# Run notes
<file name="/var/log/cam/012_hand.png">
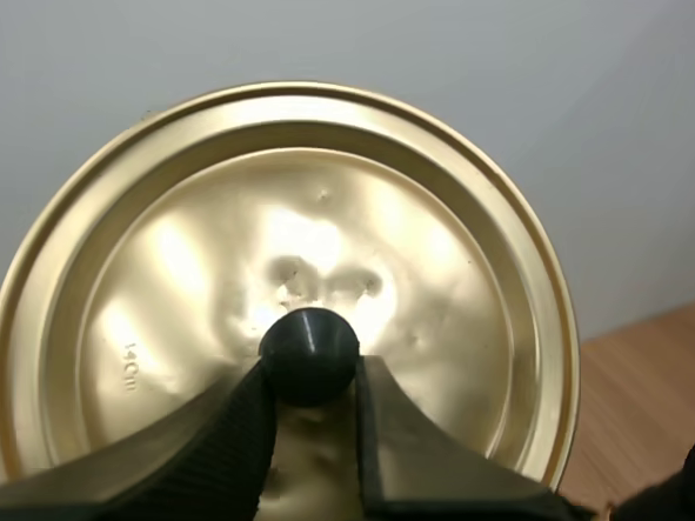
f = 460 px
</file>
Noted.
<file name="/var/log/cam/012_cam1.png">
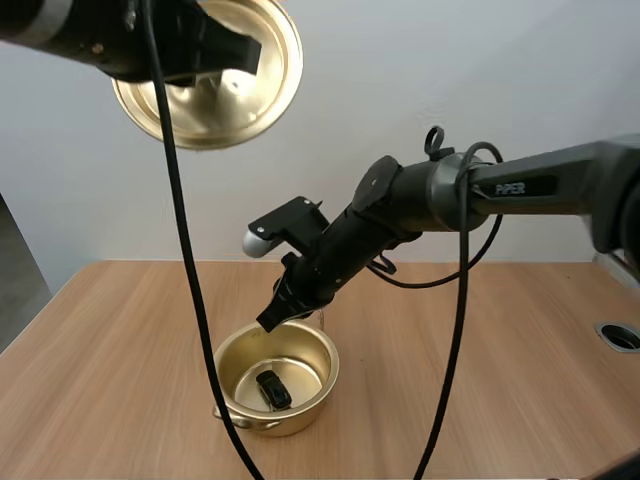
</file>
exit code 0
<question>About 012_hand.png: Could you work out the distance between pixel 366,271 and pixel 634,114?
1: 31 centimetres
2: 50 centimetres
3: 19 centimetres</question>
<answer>2</answer>
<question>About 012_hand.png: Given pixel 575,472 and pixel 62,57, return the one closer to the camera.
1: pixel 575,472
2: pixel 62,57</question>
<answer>2</answer>
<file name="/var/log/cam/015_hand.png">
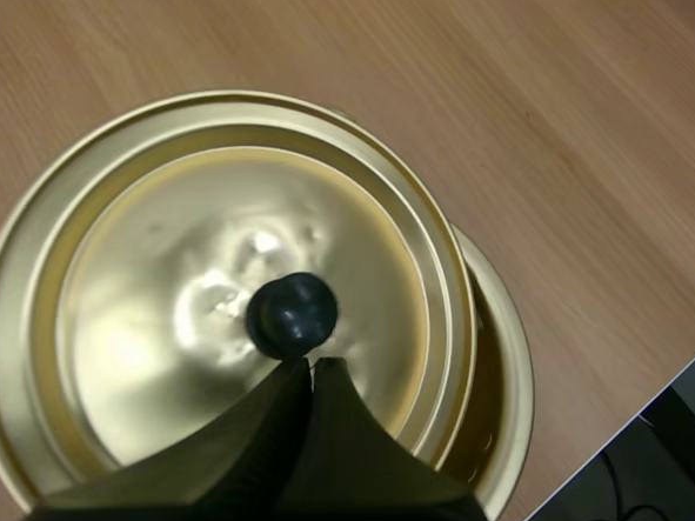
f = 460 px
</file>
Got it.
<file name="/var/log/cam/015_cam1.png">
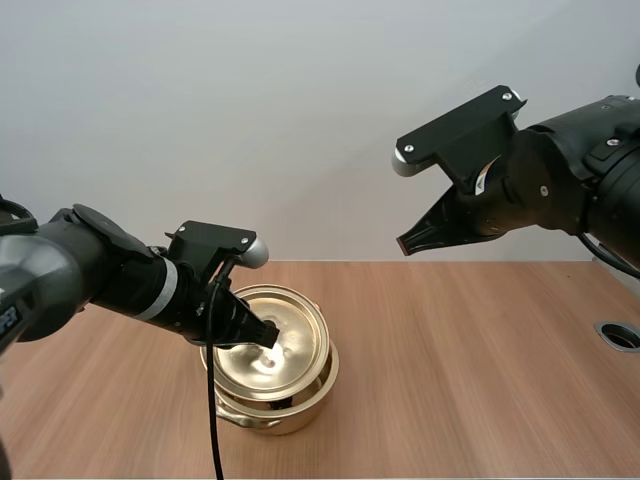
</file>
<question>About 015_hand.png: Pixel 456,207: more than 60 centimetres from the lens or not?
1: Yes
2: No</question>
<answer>2</answer>
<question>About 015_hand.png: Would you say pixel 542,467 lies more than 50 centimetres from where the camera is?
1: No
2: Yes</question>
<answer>1</answer>
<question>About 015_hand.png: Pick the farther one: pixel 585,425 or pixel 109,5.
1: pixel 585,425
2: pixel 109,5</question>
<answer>2</answer>
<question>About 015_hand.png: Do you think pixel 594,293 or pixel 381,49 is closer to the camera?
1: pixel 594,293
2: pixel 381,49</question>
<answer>1</answer>
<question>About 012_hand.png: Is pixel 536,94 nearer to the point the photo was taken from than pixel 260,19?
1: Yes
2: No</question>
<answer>2</answer>
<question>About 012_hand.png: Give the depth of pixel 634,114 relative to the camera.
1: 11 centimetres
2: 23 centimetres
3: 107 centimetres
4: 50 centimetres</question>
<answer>4</answer>
